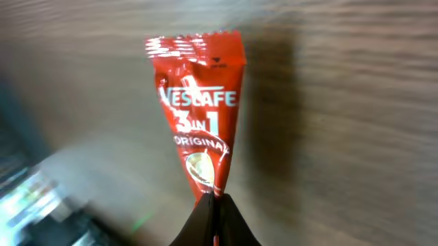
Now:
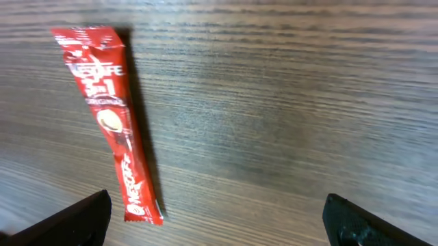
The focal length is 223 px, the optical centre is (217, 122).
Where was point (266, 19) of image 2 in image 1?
out of view
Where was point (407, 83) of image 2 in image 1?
out of view
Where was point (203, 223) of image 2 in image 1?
out of view
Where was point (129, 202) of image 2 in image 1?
hidden
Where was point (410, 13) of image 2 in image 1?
out of view
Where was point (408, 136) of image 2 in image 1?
out of view
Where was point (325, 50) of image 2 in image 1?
out of view
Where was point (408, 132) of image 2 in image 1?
out of view
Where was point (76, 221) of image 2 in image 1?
on the gripper
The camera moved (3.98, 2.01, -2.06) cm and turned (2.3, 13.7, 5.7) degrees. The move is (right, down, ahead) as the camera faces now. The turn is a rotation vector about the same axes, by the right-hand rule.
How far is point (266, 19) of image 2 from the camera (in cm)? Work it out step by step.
Match in image 1: out of view, so can't triangulate
Depth ≈ 8.7 cm
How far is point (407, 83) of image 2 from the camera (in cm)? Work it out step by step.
Match in image 1: out of view, so can't triangulate
Depth ≈ 8.3 cm
